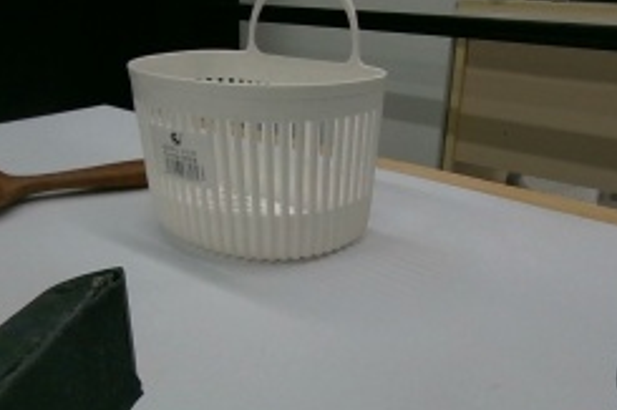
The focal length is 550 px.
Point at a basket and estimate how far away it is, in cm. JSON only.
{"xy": [258, 121], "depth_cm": 27.7}
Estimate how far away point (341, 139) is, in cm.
29.8
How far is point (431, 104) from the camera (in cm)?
150.2
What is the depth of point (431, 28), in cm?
112.6
